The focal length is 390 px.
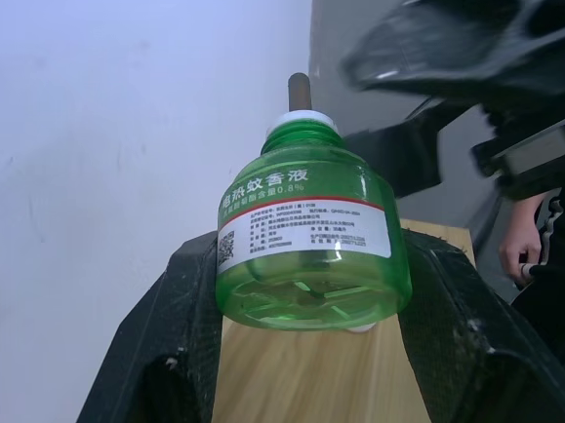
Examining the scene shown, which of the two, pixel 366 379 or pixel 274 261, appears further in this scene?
pixel 366 379

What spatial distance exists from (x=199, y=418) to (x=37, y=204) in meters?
0.200

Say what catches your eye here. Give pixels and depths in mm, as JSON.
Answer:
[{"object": "green bottle", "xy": [311, 246], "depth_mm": 68}]

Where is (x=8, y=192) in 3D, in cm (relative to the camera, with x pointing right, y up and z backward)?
(-14.4, 1.0, -19.6)

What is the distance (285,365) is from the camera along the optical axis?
1.107ft

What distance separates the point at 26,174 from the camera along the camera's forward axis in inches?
8.07

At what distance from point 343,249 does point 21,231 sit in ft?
0.679

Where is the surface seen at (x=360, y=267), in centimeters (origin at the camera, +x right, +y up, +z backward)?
(1.4, -1.0, -6.8)

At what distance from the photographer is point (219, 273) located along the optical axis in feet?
0.250

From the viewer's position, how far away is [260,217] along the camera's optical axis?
0.074 m

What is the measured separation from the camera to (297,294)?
74mm

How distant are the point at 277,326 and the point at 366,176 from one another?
3.9 cm

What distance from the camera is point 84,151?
0.243 m

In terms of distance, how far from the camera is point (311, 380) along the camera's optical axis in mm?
325

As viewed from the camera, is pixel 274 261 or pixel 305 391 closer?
pixel 274 261

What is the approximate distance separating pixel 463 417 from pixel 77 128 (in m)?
0.248

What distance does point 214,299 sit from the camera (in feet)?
0.251
